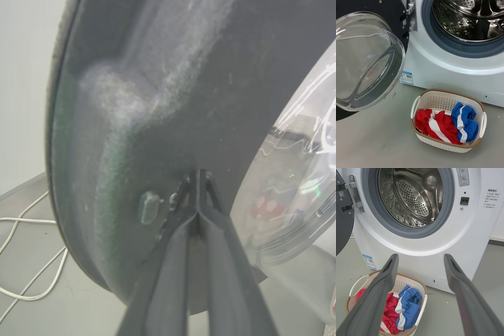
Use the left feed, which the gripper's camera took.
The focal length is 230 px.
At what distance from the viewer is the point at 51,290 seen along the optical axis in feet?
2.001

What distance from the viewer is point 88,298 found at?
0.585 metres

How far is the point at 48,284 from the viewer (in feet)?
2.044

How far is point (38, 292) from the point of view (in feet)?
2.002

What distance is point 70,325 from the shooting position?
55.1 centimetres
